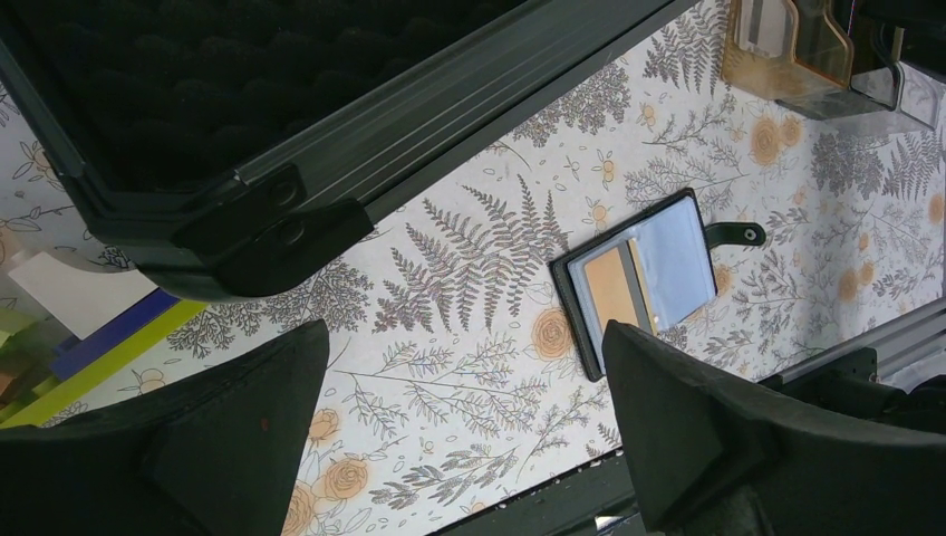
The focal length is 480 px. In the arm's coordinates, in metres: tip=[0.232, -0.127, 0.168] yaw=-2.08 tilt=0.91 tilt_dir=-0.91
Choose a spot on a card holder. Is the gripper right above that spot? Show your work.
Card holder: pixel (635, 279)
Where the gripper would land: (353, 290)
Gap right in the image ≈ 0.218 m
Gap up in the image ≈ 0.001 m
Image right, in the arm's axes = (cos(yaw), sin(yaw)) = (cos(-2.08), sin(-2.08)) = (-0.487, -0.873)
Image up, in the arm's axes = (-sin(yaw), cos(yaw)) = (0.873, -0.487)
Move = gap right * image right + gap up * image up = 0.218 * (-0.487, -0.873) + 0.001 * (0.873, -0.487) = (-0.105, -0.191) m
Goal = tip + move = (0.232, -0.127) + (-0.105, -0.191) = (0.127, -0.318) m
Distance to move = sqrt((-0.105)^2 + (-0.191)^2) = 0.218 m
Lined up (within 0.02 m)? 0.218 >= 0.02, so no
